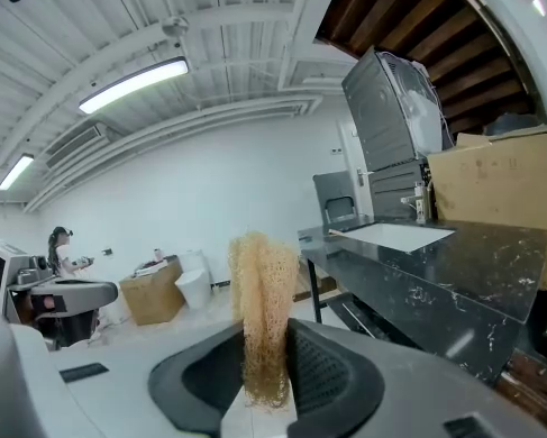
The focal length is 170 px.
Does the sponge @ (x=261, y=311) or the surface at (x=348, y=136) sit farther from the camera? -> surface at (x=348, y=136)
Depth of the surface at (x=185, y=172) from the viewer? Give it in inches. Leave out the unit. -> 96.0
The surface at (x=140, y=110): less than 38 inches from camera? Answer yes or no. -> no
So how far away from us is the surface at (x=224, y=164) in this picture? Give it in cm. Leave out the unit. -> 252.0
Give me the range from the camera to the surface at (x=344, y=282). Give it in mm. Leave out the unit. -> 544
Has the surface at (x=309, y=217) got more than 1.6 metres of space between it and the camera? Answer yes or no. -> yes
